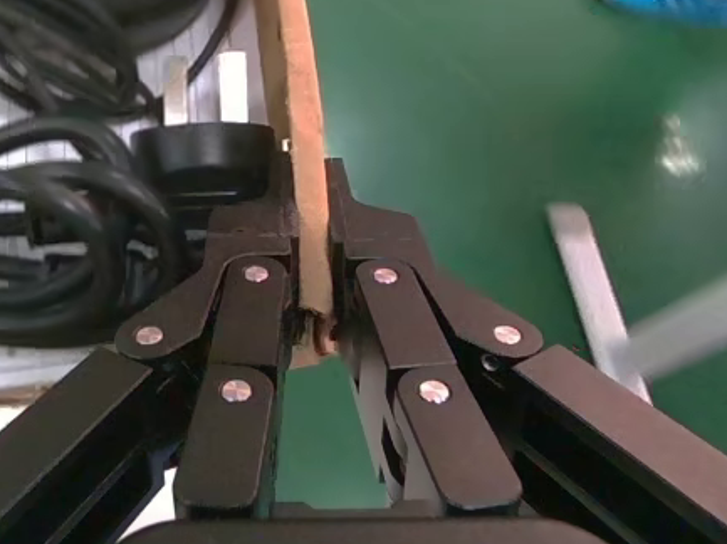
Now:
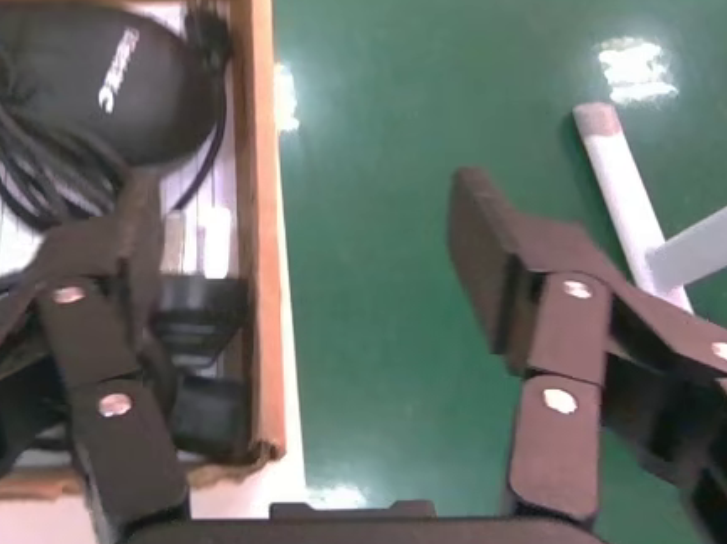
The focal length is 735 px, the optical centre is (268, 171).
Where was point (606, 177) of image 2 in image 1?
[577, 275]
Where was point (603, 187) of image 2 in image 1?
[572, 284]
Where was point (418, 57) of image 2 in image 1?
[409, 160]
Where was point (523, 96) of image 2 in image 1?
[502, 198]
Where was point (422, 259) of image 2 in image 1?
hidden
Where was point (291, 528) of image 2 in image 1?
on the gripper
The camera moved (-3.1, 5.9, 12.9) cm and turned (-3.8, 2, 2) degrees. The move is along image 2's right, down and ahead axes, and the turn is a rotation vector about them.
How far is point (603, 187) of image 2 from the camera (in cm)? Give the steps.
Match in image 1: (572, 284)
Lens distortion: small
Corrected for the turn = (572, 284) rotated by (3.8, -2, -2) degrees = (543, 223)
Disparity in x = 543 - 603 = -60 px
Pixels from centre = 543 - 268 = 275 px
Depth = (focal length * move right - pixels from centre * move ahead) / disparity = (735 * (-3.1) - 275 * 12.9) / (-60) = (-2278.5 - 3547.5) / (-60) = -5826 / (-60) = 97.1 cm
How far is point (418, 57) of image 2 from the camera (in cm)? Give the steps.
Match in image 1: (409, 160)
Lens distortion: small
Corrected for the turn = (409, 160) rotated by (3.8, -2, -2) degrees = (382, 107)
Disparity in y = 107 - 57 = 50 px
Pixels from centre = 107 - 171 = -64 px
Depth = (focal length * move down - pixels from centre * move ahead) / disparity = (735 * 5.9 - (-64) * 12.9) / 50 = (4336.5 - (-825.6)) / 50 = 5162.1 / 50 = 103.2 cm
